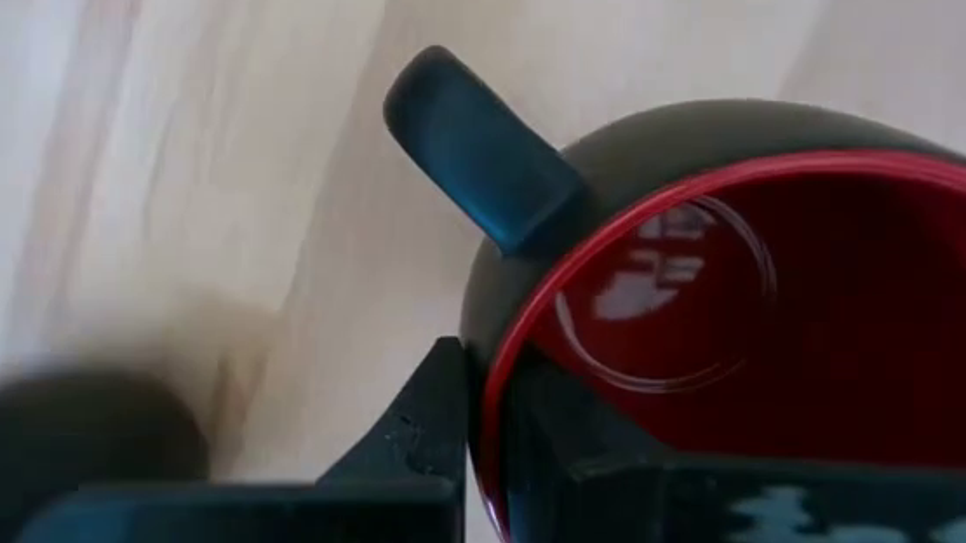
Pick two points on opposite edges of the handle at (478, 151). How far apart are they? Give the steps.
Real size ~ 1.5 cm
Edges: (443, 187), (514, 116)
Size in pixels = sqrt((514 - 443)**2 + (187 - 116)**2) = 100 px
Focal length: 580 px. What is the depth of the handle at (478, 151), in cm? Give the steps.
Distance = focal length * real size / size in pixels = 580 * 1.5 / 100 = 8.7 cm
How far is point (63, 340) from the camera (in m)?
0.252
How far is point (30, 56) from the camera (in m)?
0.236
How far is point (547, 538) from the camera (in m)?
0.065
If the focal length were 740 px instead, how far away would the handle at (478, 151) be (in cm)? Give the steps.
Distance = focal length * real size / size in pixels = 740 * 1.5 / 100 = 11.1 cm
